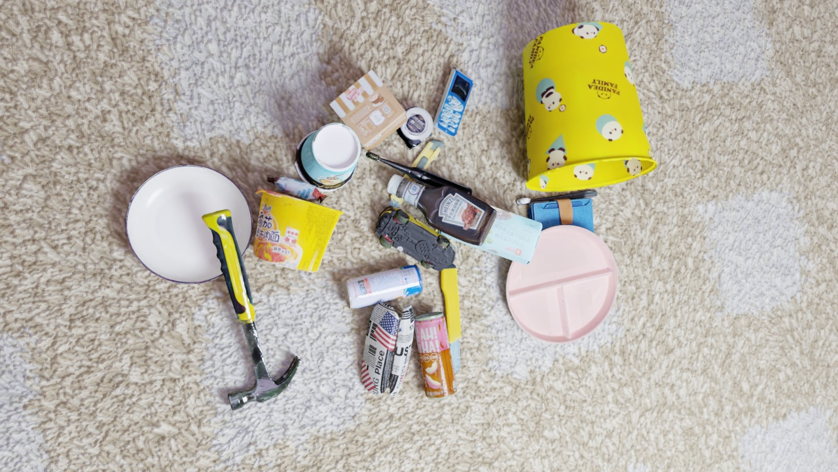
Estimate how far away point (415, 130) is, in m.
1.080
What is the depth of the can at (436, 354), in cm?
107.2
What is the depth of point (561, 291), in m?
1.135
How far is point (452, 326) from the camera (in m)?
1.099
